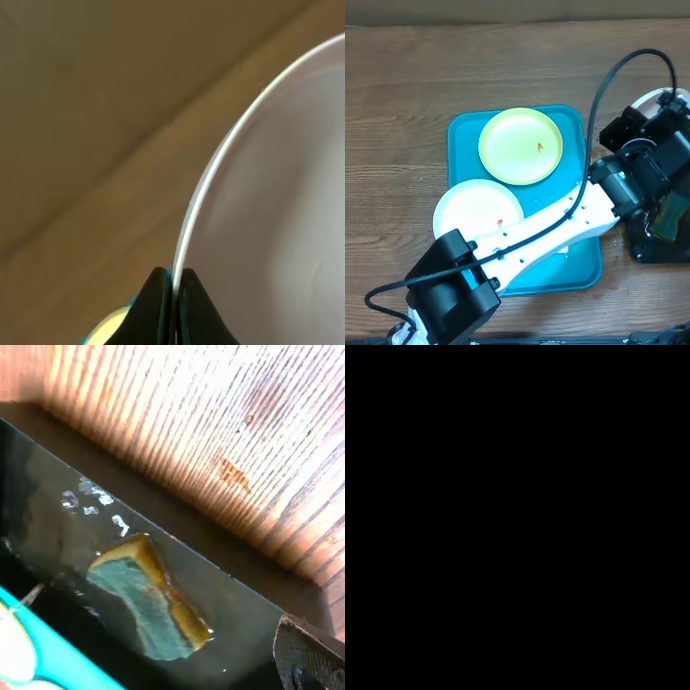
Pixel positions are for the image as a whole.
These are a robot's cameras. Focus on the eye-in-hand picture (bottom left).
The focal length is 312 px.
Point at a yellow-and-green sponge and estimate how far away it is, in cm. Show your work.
Position in the image: (146, 599)
Edge pixels: (112, 549), (184, 658)
Size in the image = sqrt((184 - 112)**2 + (658 - 549)**2) = 131 px
Real size ~ 9.6 cm
Distance from the camera = focal length * real size / size in the image = 312 * 9.6 / 131 = 22.9 cm
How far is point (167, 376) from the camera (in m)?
0.167
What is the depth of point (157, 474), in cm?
20.0
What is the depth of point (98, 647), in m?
0.296
